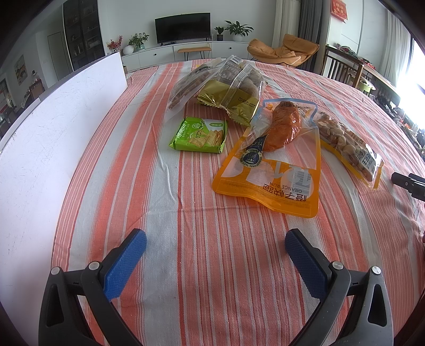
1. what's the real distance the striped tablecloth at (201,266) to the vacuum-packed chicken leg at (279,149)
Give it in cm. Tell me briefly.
They're about 13.6 cm apart.
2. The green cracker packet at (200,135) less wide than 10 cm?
Yep
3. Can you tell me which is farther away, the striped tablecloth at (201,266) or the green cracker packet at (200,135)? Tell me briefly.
The green cracker packet is deeper.
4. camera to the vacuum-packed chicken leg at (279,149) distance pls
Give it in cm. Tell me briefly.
I'd say 16.4 cm.
